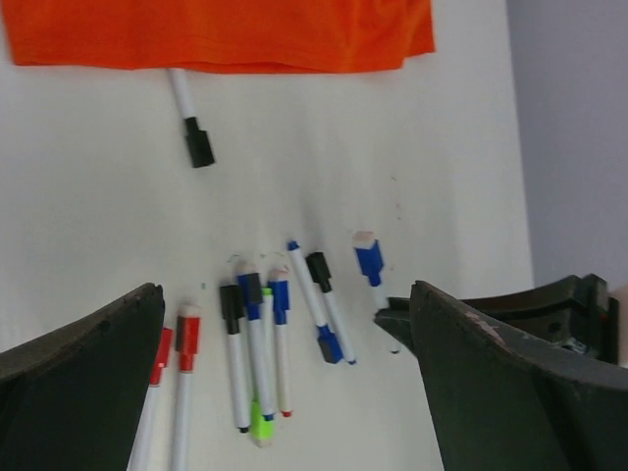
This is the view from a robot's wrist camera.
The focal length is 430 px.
What is the direct line distance between the surface at x=501, y=146 and the surface at x=25, y=209?
Answer: 57.3 cm
Depth of the surface at x=207, y=133 from the viewer?
Answer: 29.6 cm
camera distance: the surface at x=501, y=146 less than the surface at x=25, y=209? Return a boolean.
Answer: false
